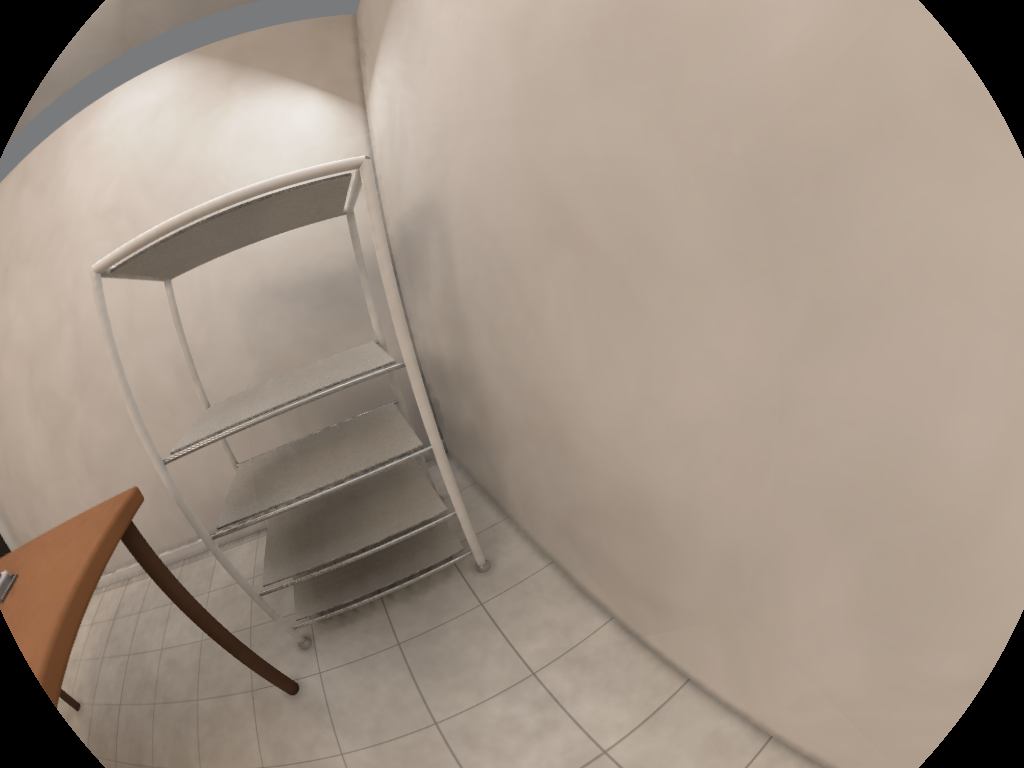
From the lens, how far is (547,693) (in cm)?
59.8

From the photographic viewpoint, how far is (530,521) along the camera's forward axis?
1064 mm

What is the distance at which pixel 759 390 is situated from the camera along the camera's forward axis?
29.4cm

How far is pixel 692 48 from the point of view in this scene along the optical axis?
181 millimetres

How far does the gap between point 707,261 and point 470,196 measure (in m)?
0.548

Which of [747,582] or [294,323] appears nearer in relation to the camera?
[747,582]

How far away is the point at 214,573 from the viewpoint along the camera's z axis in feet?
3.304

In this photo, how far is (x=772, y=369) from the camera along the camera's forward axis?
0.274 metres

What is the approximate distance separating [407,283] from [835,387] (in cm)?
143.1

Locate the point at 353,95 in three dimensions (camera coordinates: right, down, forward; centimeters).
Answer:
(-76.6, -139.4, 107.6)

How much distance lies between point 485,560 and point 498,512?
0.890ft

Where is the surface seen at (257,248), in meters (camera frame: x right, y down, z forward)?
(-1.107, -0.590, 1.091)

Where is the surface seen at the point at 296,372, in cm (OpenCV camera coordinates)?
(-69.7, -3.7, 93.8)

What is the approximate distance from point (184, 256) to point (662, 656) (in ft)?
5.489

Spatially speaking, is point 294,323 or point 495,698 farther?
point 294,323

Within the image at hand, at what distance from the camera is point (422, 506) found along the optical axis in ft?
3.244

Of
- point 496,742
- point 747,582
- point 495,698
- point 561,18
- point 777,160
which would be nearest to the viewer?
point 777,160

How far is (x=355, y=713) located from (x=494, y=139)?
4.685ft

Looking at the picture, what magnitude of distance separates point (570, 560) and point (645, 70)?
1.090 meters

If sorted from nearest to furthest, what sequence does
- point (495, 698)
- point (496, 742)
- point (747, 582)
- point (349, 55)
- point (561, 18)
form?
1. point (561, 18)
2. point (747, 582)
3. point (496, 742)
4. point (495, 698)
5. point (349, 55)

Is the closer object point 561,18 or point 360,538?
point 561,18

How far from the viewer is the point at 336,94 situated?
3.385ft

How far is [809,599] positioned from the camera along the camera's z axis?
10.14 inches
